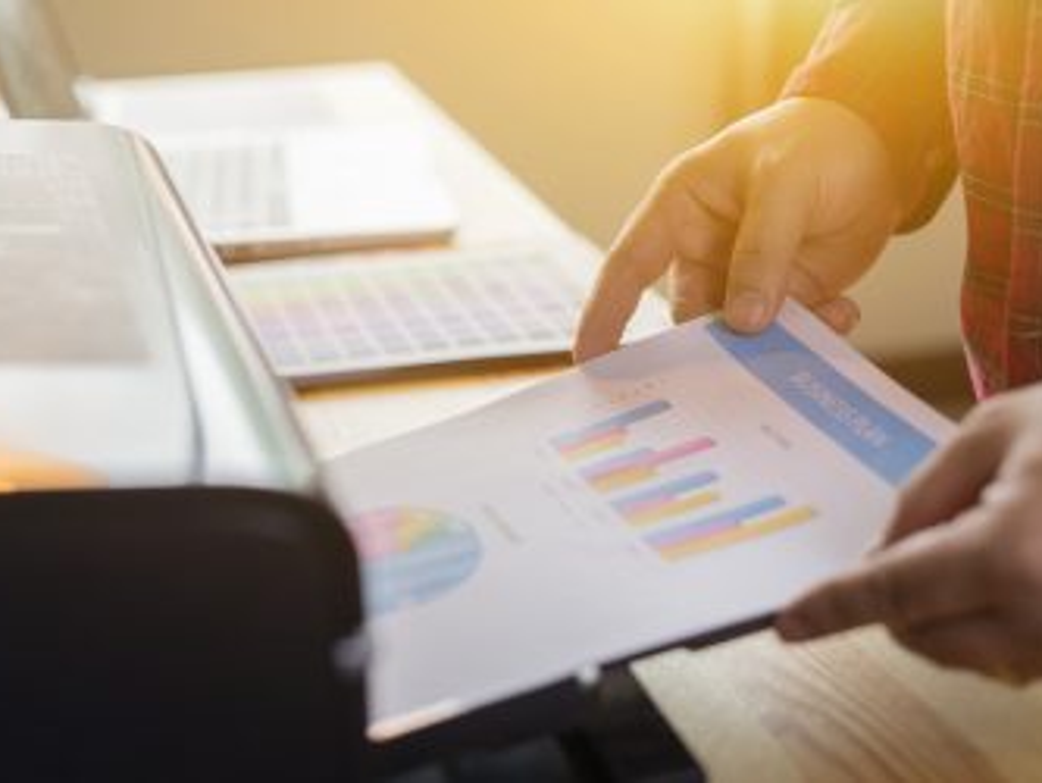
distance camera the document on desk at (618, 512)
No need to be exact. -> ~107 cm
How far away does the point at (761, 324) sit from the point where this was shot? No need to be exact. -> ~121 cm
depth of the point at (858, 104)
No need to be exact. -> ~137 cm
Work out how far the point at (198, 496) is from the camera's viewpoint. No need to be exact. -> ~84 cm
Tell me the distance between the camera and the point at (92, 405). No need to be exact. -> ~91 cm
